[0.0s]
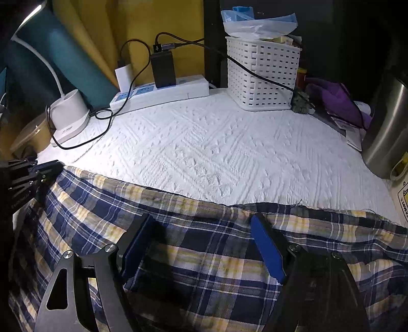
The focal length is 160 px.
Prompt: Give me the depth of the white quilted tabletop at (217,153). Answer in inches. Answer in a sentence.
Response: It's 6.7 inches away.

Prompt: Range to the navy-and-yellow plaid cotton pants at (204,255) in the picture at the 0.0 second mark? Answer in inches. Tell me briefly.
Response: Estimated at 3.9 inches.

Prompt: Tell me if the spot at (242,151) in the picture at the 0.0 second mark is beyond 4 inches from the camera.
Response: Yes.

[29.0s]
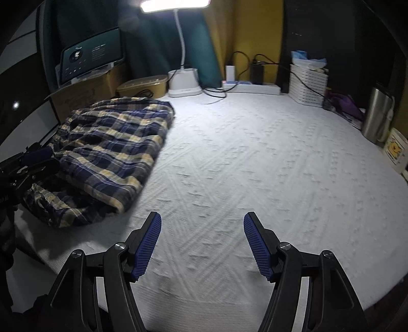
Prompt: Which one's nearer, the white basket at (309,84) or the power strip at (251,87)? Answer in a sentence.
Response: The white basket is closer to the camera.

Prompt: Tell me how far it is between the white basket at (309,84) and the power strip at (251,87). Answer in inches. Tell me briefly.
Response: About 7.0 inches apart.

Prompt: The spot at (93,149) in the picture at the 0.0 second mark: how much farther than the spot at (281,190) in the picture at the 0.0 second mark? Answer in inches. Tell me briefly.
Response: Around 2.3 inches deeper.

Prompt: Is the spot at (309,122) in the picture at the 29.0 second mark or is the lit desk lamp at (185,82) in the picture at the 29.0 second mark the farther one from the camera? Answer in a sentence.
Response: It would be the lit desk lamp at (185,82) in the picture at the 29.0 second mark.

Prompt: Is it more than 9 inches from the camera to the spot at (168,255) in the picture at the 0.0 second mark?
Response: No.

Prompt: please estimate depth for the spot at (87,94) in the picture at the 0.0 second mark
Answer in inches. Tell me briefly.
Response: 8.9 inches from the camera.

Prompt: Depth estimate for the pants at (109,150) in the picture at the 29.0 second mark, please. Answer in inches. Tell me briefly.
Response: About 8.5 inches.

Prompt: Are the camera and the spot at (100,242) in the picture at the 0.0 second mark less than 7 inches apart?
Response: Yes.

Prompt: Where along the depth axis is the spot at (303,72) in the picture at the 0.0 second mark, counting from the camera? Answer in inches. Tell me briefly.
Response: Estimated at 8.6 inches.

